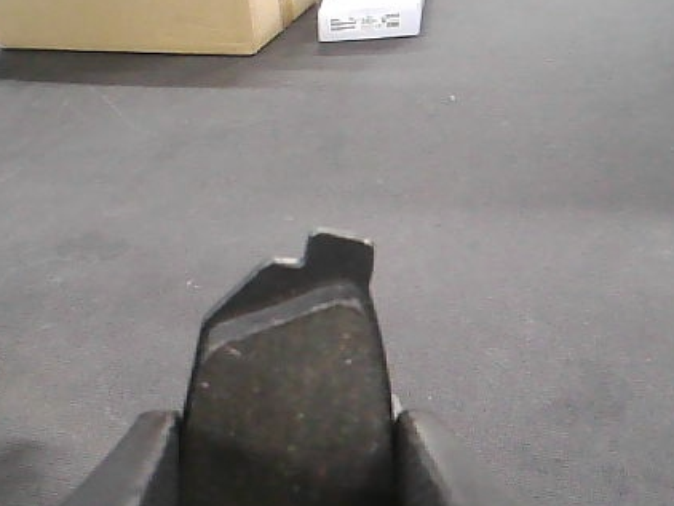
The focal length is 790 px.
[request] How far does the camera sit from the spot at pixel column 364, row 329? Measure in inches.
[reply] 4.7 inches
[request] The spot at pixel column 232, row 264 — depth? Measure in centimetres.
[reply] 67.0 centimetres
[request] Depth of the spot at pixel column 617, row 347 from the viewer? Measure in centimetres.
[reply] 54.2 centimetres
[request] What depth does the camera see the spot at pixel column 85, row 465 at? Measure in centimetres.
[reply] 48.8 centimetres
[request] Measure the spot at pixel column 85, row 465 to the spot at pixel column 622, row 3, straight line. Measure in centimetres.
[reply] 98.0 centimetres
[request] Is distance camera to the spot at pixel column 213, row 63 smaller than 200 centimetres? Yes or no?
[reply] Yes
